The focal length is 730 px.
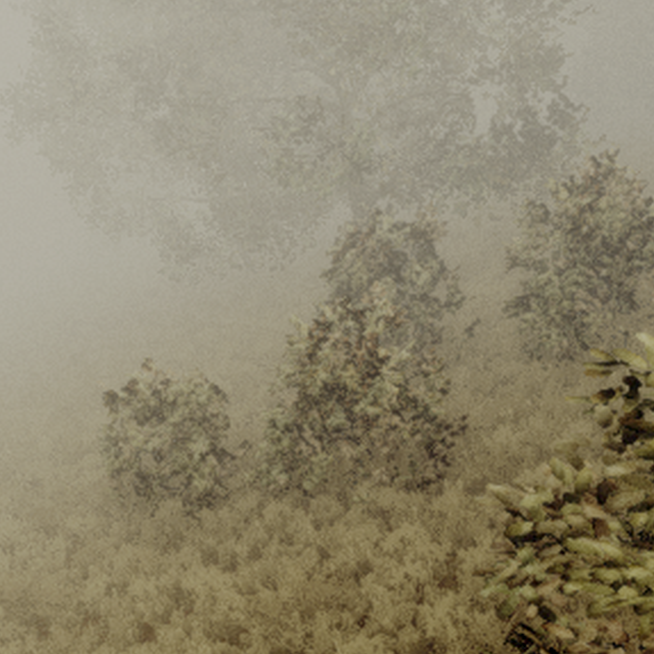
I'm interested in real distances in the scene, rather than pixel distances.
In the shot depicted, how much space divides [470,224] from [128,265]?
2969cm

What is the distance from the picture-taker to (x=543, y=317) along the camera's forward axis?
12328mm

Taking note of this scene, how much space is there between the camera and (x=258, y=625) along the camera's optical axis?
7.29 meters

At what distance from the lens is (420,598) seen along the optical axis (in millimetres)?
7816

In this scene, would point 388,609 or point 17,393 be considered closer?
point 388,609

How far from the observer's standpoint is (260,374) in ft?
53.6

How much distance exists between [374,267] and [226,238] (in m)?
12.7

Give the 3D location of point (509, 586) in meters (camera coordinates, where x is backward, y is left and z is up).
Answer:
(-3.81, -0.92, -1.36)

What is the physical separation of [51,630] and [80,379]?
1304 centimetres

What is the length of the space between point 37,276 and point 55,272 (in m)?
1.96

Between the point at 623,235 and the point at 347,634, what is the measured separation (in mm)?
8151

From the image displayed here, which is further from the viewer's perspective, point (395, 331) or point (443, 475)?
point (395, 331)

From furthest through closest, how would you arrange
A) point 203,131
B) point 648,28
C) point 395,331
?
point 648,28, point 203,131, point 395,331

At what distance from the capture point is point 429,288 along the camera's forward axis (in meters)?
14.8

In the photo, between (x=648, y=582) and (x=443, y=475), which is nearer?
(x=648, y=582)

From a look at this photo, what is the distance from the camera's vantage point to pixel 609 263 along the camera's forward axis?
12259 mm

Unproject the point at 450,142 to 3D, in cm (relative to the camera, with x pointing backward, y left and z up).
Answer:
(-2317, -345, 531)

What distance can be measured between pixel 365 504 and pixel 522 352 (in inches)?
192

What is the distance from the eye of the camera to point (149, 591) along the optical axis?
27.1 ft

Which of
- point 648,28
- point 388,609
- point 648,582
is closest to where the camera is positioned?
point 648,582

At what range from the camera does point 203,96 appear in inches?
829

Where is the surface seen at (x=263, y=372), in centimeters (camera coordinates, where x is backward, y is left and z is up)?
(-1692, 158, -115)
